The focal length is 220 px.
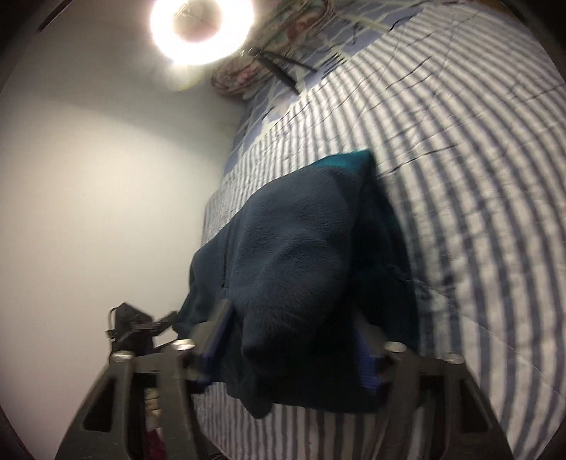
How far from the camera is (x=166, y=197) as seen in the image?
0.67 metres

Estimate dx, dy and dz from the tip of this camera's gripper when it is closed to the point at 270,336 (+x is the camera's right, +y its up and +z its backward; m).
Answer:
(-0.006, 0.000, 0.050)

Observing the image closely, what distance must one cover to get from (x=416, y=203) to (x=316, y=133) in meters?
0.23

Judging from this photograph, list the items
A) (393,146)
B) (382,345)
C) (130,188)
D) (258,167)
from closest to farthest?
1. (382,345)
2. (393,146)
3. (258,167)
4. (130,188)

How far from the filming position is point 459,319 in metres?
0.11

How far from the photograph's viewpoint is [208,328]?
0.08 m

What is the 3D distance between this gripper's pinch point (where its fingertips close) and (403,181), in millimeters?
154

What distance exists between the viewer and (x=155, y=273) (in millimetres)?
594

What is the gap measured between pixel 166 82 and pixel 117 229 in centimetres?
78.2

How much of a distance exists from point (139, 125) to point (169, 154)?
0.20 metres

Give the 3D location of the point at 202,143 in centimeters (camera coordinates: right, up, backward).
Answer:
(-33.9, 42.0, -81.5)

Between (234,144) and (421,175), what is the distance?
0.81m

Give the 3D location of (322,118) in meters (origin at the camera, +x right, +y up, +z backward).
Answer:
(0.069, 0.211, -0.324)

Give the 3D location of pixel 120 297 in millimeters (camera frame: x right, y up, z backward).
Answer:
(-478, -162, -499)

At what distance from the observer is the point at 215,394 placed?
32.9 centimetres

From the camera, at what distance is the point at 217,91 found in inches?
37.06

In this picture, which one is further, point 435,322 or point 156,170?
point 156,170

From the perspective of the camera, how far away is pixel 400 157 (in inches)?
7.24

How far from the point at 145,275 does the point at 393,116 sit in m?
0.71

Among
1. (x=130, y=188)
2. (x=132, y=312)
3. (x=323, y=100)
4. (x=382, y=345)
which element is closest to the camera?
(x=382, y=345)

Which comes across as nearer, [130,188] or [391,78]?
[391,78]

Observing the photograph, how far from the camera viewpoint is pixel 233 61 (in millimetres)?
776

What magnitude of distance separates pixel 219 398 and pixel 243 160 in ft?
1.92

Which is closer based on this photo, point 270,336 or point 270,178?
point 270,336

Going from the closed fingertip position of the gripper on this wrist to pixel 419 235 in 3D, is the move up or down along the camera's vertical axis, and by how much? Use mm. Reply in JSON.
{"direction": "up", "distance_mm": 42}

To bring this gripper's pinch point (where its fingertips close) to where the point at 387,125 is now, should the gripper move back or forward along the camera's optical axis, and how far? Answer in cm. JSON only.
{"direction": "forward", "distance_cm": 7.7}

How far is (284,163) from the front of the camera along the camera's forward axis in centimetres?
37.6
